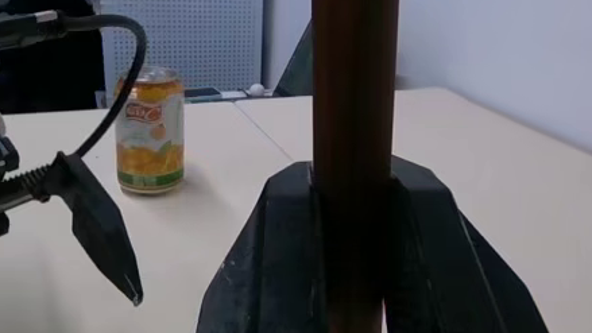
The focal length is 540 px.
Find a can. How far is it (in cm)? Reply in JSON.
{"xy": [150, 124], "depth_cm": 46.8}
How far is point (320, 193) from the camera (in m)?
0.081
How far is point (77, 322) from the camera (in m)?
0.324
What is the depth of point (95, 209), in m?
0.210
